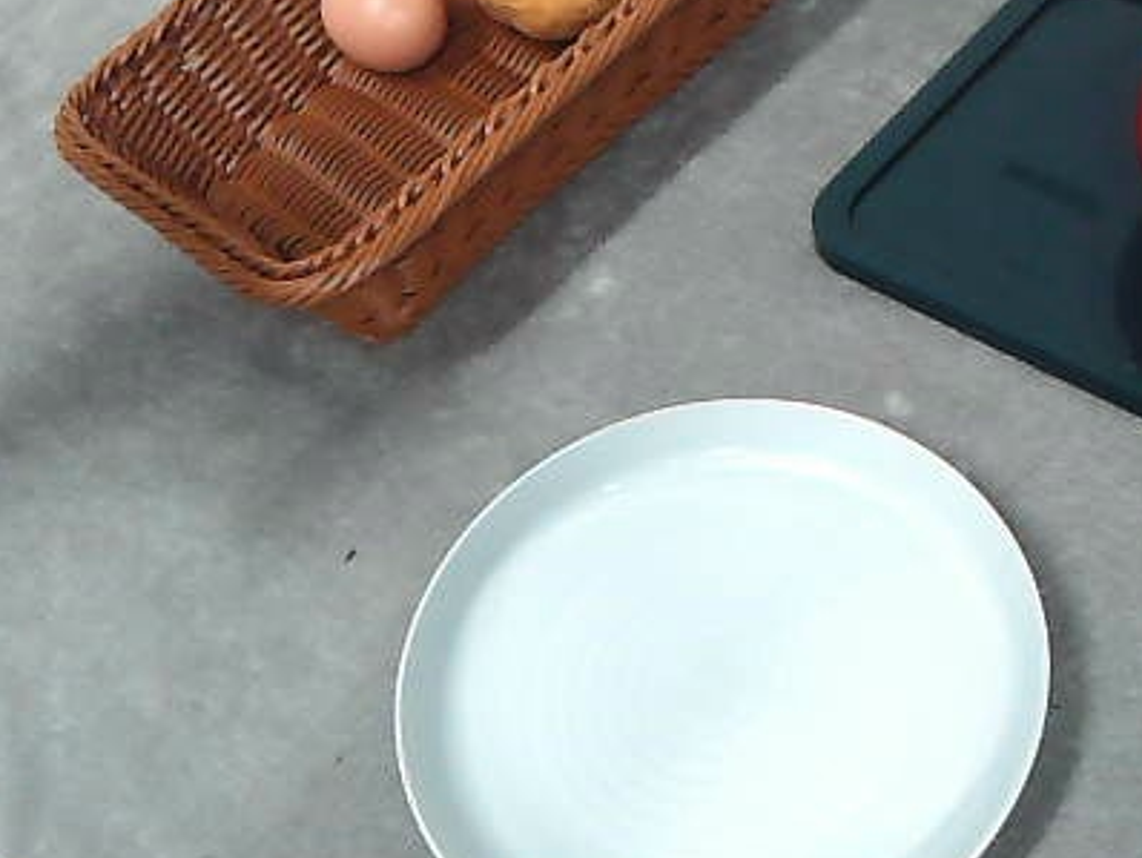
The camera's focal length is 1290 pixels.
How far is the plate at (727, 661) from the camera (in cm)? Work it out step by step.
Physical size ≈ 18.5 cm
Edges: (406, 644), (1039, 734)
Apparent size = √((1039 - 406)² + (734 - 644)²) = 639 px
Depth = focal length · physical size / apparent size = 1290 · 18.5 / 639 = 37.3 cm
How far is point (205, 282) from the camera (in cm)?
54.1
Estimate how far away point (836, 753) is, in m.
0.358
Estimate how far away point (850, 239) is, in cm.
44.5
